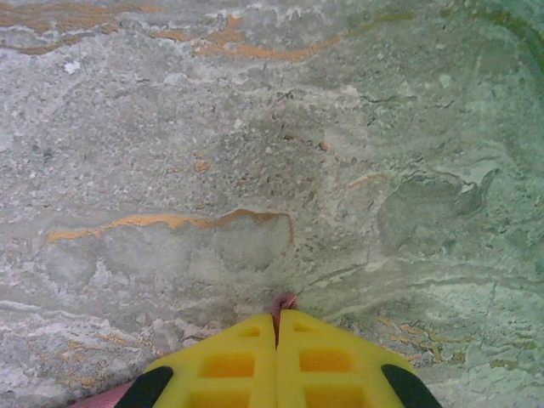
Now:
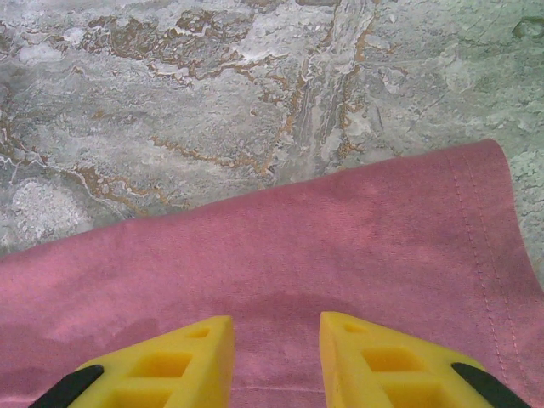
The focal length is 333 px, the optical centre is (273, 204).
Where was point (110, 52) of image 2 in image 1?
out of view
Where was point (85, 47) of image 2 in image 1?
out of view
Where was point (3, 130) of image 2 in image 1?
out of view
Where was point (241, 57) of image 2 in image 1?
out of view
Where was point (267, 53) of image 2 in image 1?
out of view
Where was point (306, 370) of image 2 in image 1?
out of view
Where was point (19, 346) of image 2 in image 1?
out of view
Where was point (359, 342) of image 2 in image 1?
on the gripper
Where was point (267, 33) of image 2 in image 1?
out of view
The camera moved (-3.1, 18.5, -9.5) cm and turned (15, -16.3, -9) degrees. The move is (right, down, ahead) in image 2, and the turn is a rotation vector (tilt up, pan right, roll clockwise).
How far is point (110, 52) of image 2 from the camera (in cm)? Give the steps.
In image 1: out of view, so can't triangulate
Depth by eye ≈ 21.3 cm
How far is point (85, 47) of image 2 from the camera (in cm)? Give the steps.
In image 1: out of view, so can't triangulate
Depth by eye ≈ 21.9 cm
